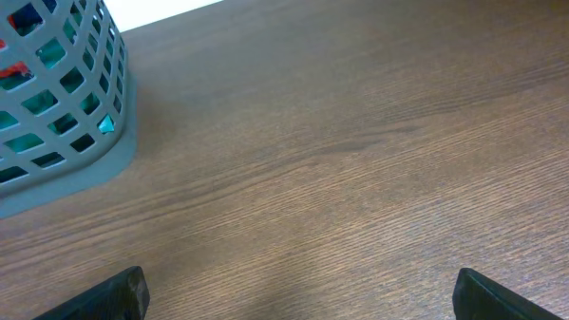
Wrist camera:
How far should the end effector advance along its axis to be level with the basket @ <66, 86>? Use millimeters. Roughly 167 millimeters.
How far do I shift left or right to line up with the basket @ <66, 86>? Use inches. 7.1 inches left.
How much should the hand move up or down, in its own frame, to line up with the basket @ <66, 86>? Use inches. 1.3 inches up.
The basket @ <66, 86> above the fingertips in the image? Yes.
